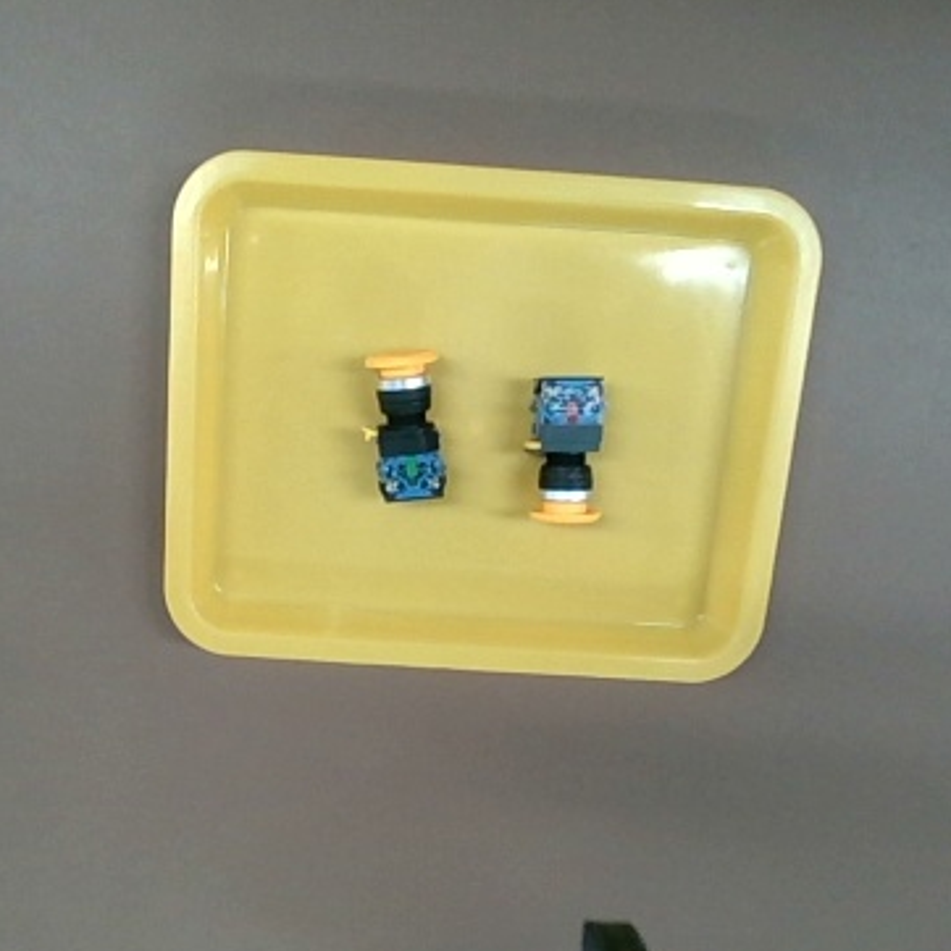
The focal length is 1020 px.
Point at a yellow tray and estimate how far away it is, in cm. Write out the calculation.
Location: (671, 287)
Endpoints: (168, 399), (792, 436)
Apparent span = sqrt((792 - 168)^2 + (436 - 399)^2) = 625 px
Physical span ≈ 33.6 cm
Distance = focal length * physical span / apparent span = 1020 * 33.6 / 625 = 54.8 cm
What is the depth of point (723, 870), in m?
0.626
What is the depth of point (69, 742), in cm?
60.5
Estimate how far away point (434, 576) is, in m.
0.586
